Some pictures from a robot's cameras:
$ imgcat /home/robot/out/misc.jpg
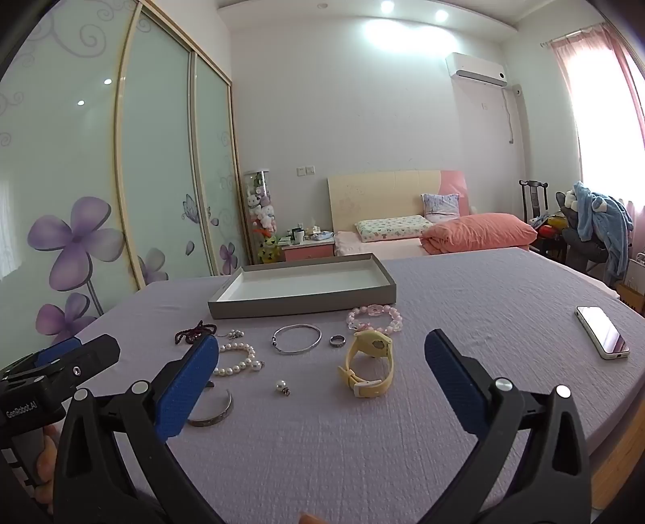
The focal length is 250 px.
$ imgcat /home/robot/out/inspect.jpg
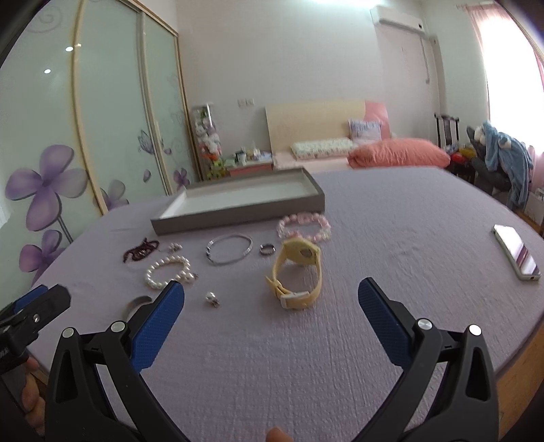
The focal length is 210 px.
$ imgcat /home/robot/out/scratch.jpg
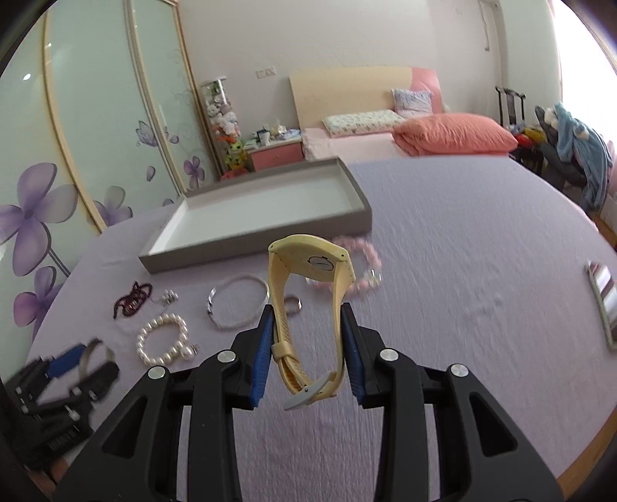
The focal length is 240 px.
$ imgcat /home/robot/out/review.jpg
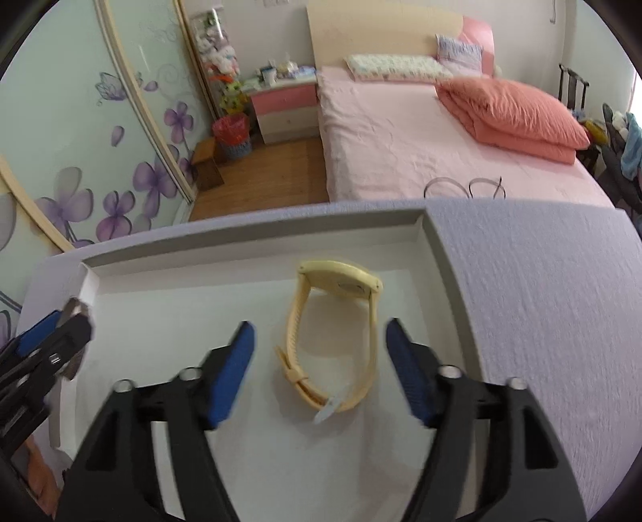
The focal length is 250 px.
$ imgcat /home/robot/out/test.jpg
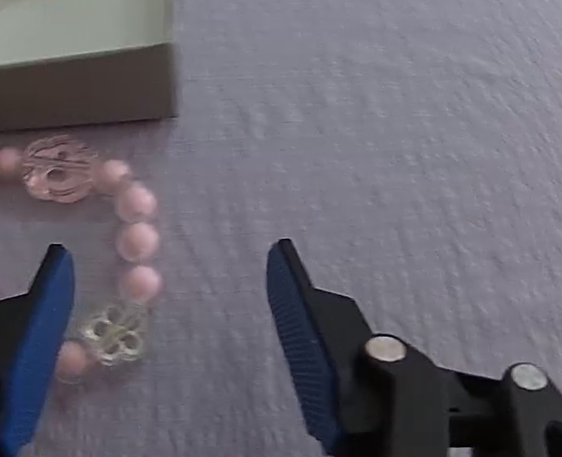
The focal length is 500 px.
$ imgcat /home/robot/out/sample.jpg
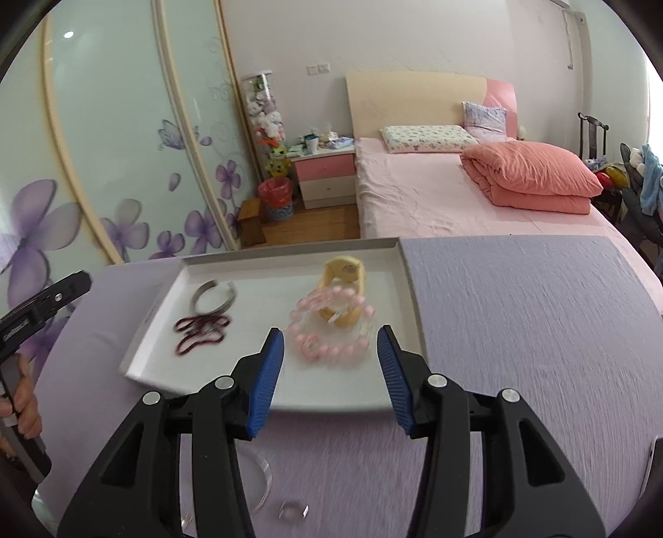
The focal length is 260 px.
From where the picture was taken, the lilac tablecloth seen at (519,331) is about 215 millimeters away.
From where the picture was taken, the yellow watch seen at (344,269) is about 286 millimeters away.
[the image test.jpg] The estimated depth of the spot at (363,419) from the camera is 74 millimeters.
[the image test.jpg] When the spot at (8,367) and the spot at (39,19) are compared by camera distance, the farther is the spot at (39,19).
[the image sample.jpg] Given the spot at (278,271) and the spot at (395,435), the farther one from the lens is the spot at (278,271).
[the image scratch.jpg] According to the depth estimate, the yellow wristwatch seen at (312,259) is 131 millimeters from the camera.
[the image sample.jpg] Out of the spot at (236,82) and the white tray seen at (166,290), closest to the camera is the white tray seen at (166,290).
